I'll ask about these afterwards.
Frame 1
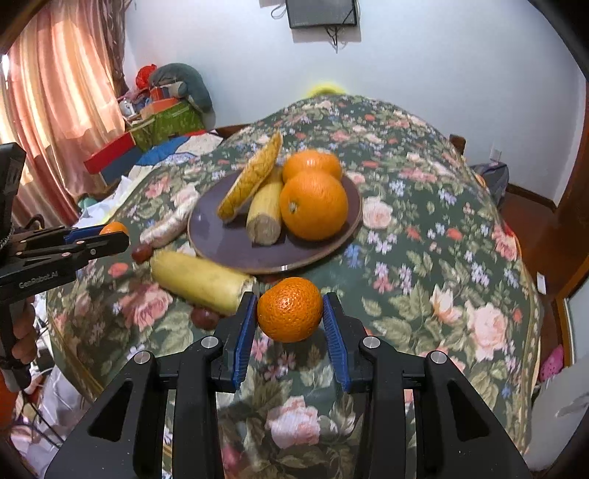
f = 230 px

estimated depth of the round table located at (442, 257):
7.4 inches.
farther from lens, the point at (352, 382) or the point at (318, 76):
The point at (318, 76).
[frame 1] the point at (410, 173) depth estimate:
11.4 inches.
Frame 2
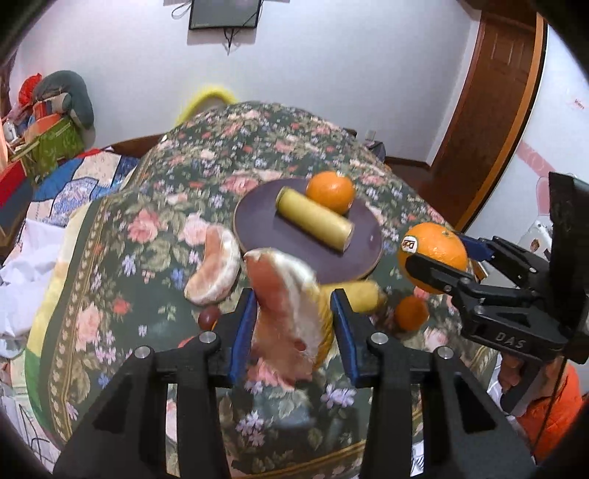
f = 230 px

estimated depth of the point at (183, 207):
10.8 inches.
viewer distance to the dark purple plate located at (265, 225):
11.3 inches.
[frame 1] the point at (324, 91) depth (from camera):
47.4 inches.
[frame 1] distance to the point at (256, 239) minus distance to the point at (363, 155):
-5.2 inches.
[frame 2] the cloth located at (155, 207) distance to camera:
10.4 inches.
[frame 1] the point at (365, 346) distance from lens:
2.9 inches.
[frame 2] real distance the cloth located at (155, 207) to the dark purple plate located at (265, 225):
6.1 inches.
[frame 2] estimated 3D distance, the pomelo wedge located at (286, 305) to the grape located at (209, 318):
4.1 inches.
